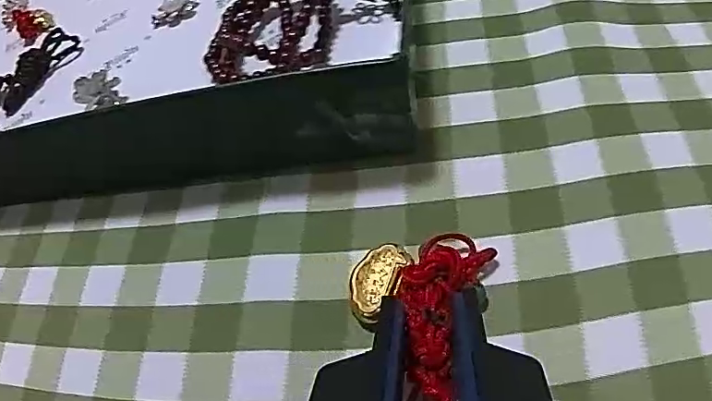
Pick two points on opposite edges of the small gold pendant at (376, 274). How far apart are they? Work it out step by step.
Real size ≈ 2.0 cm
Edge pixels: (354, 312), (395, 244)
Size in the image = √((395 − 354)² + (312 − 244)²) = 79 px
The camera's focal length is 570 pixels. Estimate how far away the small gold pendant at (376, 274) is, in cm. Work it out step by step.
Depth = focal length × real size / size in the image = 570 × 2.0 / 79 = 14.4 cm
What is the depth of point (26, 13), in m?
0.254
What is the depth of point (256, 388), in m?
0.127
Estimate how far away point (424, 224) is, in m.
0.155
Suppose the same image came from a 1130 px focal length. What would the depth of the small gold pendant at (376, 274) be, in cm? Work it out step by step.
Depth = focal length × real size / size in the image = 1130 × 2.0 / 79 = 28.6 cm
